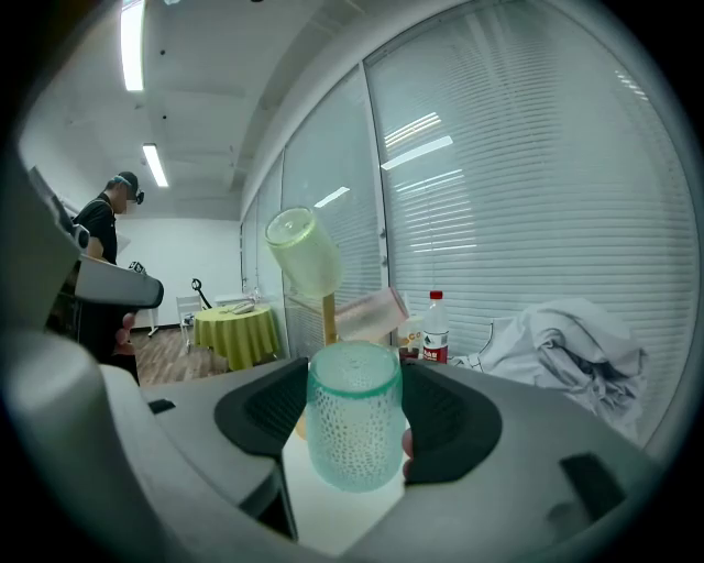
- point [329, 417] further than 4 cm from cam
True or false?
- true
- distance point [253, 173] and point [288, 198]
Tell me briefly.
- About 204.6 cm.
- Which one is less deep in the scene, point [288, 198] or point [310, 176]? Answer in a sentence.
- Point [310, 176] is closer to the camera.
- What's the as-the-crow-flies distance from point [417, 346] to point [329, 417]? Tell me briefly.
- ~42.0 cm
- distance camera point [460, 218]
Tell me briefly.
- Depth: 42.7 cm.
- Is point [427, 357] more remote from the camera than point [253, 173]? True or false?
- false
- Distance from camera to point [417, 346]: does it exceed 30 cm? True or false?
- true
